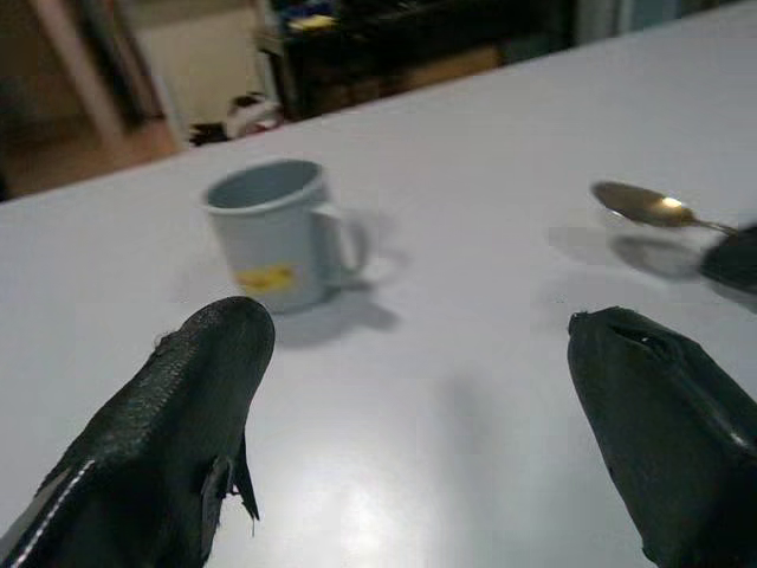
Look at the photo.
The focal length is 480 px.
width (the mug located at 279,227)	7.8 cm
